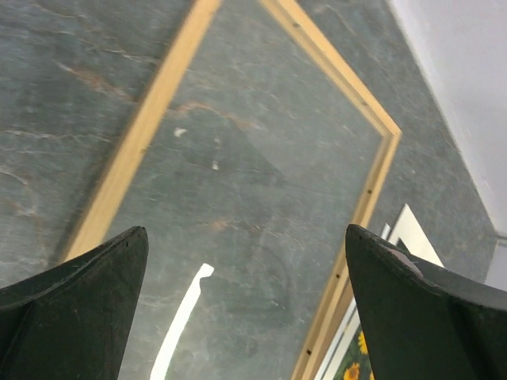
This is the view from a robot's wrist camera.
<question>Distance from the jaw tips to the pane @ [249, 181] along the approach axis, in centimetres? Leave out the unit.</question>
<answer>14.8</answer>
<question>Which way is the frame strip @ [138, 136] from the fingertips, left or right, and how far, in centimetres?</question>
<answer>left 8.2</answer>
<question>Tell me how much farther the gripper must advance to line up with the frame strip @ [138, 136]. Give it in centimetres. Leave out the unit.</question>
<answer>11.7</answer>
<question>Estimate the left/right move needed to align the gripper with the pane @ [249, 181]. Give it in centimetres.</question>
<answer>right 0.3</answer>
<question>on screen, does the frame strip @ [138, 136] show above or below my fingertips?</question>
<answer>above</answer>
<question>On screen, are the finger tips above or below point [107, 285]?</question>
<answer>above</answer>
